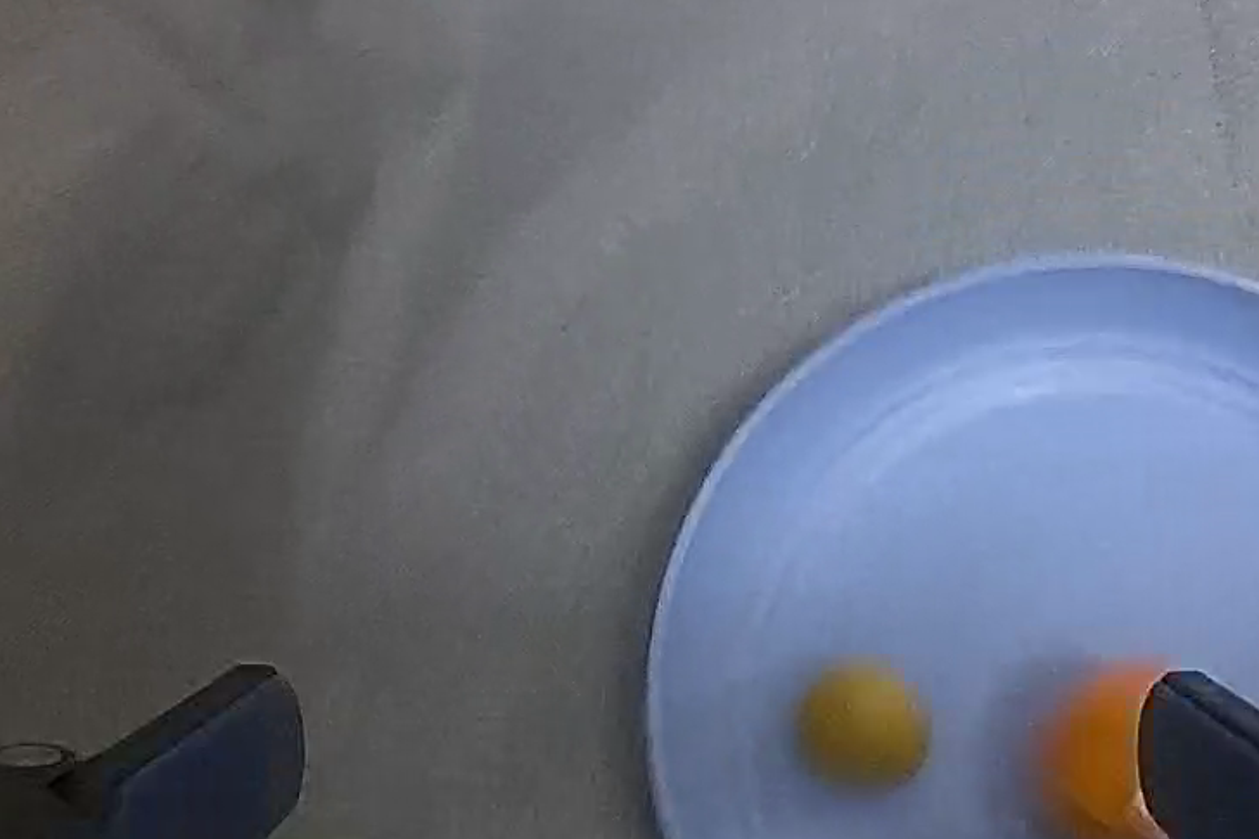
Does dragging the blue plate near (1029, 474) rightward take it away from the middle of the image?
yes
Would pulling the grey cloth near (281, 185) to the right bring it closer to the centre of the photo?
yes
